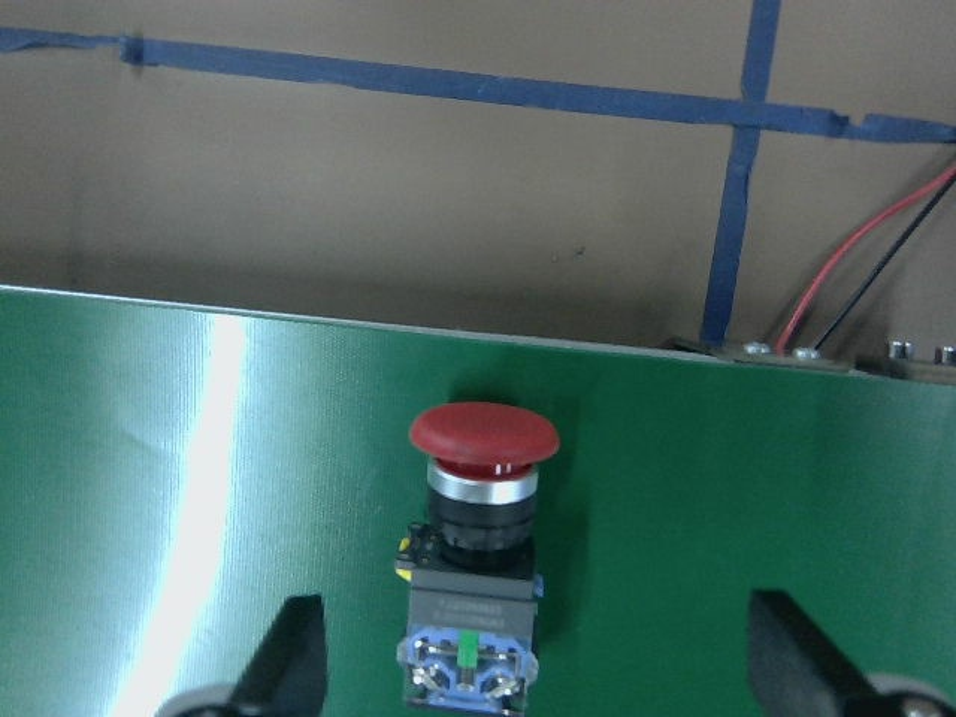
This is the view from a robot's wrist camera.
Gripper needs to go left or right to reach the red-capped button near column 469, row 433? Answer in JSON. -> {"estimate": "left"}
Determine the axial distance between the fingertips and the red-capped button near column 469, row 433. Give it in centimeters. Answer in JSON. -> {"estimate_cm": 2.7}
